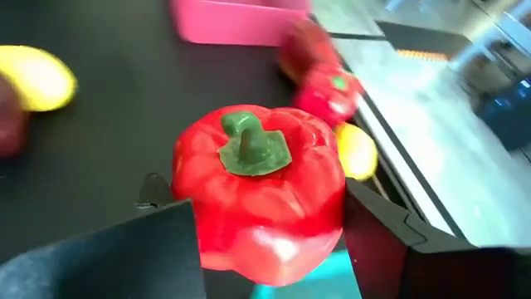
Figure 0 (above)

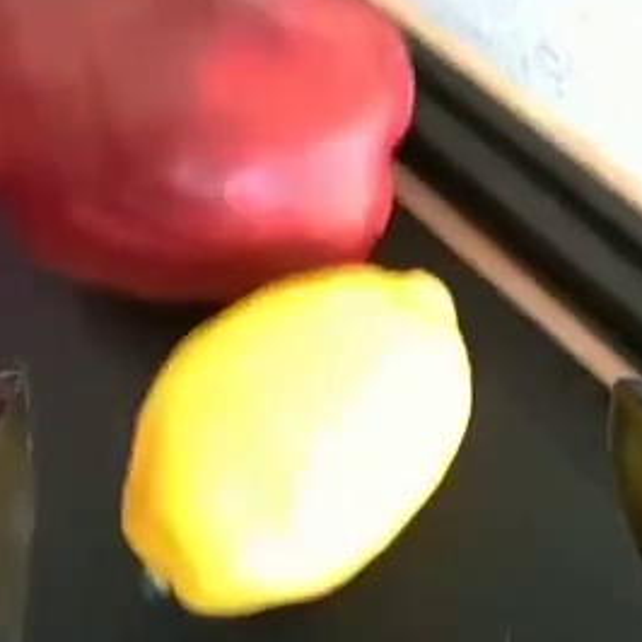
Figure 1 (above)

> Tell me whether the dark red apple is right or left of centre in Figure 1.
Left.
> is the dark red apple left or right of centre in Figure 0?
Left.
